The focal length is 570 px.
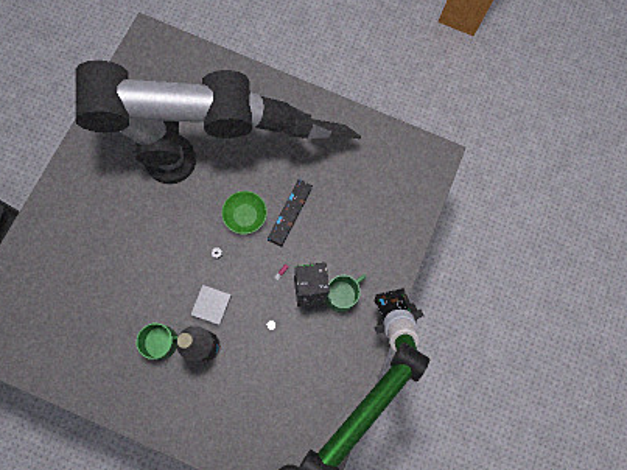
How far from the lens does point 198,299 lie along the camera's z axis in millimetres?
1463

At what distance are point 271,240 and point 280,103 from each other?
0.373 metres

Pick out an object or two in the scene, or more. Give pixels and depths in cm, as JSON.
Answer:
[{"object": "box", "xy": [210, 305], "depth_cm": 146.1}, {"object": "bottle", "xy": [198, 344], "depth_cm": 124.1}, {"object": "mug", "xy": [156, 341], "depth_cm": 146.1}, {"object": "bowl", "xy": [245, 212], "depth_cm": 154.8}]

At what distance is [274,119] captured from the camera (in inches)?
51.31

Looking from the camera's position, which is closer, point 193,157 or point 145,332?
point 145,332

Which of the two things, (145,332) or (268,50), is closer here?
(145,332)

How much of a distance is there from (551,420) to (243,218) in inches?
62.95

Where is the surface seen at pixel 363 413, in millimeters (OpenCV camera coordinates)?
(94, 338, 1089)

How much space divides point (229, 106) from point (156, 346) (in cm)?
64.7

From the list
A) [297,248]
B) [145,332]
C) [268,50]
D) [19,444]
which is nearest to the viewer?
[145,332]

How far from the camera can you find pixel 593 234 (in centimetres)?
250.1

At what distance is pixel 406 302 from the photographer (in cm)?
133.1

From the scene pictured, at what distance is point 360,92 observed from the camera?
8.572 ft

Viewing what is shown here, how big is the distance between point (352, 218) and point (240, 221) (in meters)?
0.305

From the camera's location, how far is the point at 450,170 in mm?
1605

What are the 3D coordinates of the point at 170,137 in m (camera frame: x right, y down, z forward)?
(-0.346, -0.235, 1.378)

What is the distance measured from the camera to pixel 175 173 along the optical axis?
153.3 cm

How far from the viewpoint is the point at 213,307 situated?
1.460m
